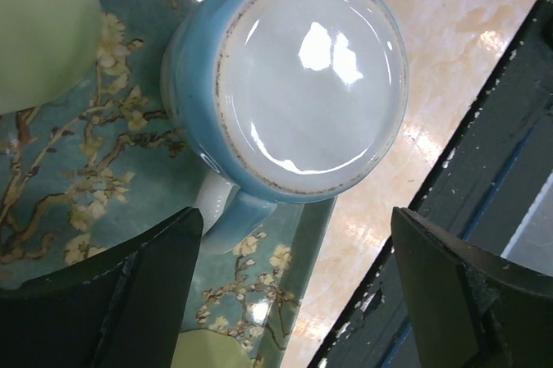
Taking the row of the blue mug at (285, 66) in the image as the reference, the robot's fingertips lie below it.
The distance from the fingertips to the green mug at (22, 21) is 107mm.
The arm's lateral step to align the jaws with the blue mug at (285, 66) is 3mm left.
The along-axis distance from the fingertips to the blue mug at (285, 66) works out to 13mm.
